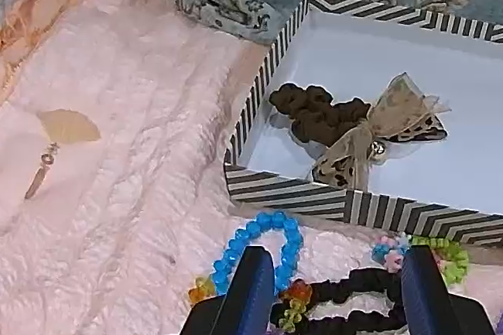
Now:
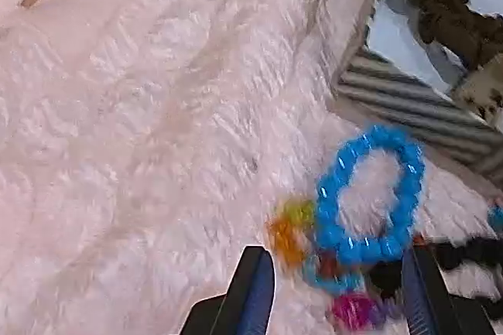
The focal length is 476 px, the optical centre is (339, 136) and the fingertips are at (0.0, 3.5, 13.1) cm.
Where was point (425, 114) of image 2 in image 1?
[293, 196]
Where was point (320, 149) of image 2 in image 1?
[222, 241]
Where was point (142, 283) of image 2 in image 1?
out of view
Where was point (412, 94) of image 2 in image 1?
[275, 184]
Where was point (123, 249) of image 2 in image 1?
[93, 322]
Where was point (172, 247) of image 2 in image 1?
[119, 316]
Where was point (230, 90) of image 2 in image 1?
[147, 218]
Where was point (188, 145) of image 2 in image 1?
[125, 256]
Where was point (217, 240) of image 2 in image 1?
[149, 309]
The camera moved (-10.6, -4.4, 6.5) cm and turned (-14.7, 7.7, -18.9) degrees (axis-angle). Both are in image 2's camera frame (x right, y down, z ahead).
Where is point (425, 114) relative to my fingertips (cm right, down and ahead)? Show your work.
In image 1: (293, 196)
Lens distortion: small
Corrected for the turn = (293, 196) rotated by (14.7, -7.7, 18.9) degrees = (230, 46)
Shift in x = 230 - 425 = -195 px
Pixels from centre = 230 - 339 = -109 px
Depth = (focal length · move right - pixels from centre · move ahead) / shift = (476 · (-10.6) - (-109) · 6.5) / (-195) = (-5045.6 - (-708.5)) / (-195) = -4337.1 / (-195) = 22.2 cm
Right of the camera = (x - centre x) · depth / focal length = (425 - 339) · 22.2 / 476 = 4.0 cm
Down from the camera = (y - centre y) · depth / focal length = (114 - 136) · 22.2 / 476 = -1.0 cm
Offset = (right, down, depth) - fingertips = (4.0, -1.0, 22.2) - (0.0, 3.5, 13.1) = (4.0, -4.5, 9.1) cm
Would closing now pinch that exact spot? no
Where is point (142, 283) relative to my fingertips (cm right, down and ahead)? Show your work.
In image 1: out of view, so can't triangulate
Estimated depth ≈ 14.3 cm
Right of the camera ≈ -6.5 cm
Down from the camera ≈ 4.9 cm
Offset = (right, down, depth) - fingertips = (-6.5, 4.9, 14.3) - (0.0, 3.5, 13.1) = (-6.5, 1.4, 1.2) cm
Would closing now pinch that exact spot? no
